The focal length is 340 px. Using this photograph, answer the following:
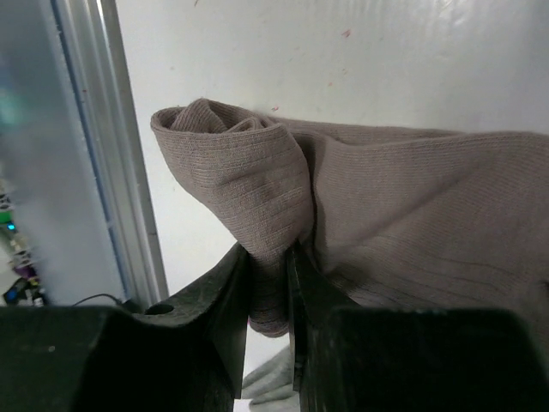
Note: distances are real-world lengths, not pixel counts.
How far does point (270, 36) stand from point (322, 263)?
0.095 metres

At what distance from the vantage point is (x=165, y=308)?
0.245 feet

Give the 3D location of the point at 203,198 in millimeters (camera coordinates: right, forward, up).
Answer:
(-27, 119, 2)

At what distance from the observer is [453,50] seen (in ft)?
0.312

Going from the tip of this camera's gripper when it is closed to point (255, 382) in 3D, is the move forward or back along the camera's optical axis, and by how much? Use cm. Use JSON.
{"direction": "forward", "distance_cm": 5.3}

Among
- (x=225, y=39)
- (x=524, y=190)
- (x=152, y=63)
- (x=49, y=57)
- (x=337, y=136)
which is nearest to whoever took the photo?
(x=524, y=190)

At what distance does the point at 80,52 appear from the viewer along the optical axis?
236 mm

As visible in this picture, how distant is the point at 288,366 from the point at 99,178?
220 millimetres

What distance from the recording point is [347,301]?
0.083m

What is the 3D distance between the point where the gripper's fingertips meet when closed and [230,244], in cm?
5.6

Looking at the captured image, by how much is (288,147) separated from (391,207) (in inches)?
1.63

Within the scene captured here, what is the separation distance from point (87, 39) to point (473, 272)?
0.858 feet

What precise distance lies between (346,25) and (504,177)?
69 millimetres

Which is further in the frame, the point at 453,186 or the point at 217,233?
the point at 217,233

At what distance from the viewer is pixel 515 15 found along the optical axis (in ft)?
0.276

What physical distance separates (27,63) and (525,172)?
39.8 centimetres

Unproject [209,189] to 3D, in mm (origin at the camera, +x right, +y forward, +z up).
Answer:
(-24, 115, 5)

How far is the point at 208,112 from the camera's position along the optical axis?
12.8cm

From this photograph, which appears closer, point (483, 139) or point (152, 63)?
point (483, 139)

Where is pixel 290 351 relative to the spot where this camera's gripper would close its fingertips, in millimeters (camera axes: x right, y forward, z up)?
(10, 43, -66)

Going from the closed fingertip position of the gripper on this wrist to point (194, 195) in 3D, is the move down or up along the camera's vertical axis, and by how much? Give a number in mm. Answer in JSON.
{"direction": "up", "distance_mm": 22}

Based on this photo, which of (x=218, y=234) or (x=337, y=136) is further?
(x=218, y=234)

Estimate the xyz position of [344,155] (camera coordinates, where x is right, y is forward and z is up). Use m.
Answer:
(0.022, 0.120, 0.017)

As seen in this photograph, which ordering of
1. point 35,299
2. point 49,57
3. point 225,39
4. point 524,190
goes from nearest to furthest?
point 524,190 < point 225,39 < point 49,57 < point 35,299

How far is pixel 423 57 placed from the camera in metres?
0.101

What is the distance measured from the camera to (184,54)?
171 mm

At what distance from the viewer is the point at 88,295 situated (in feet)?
1.479
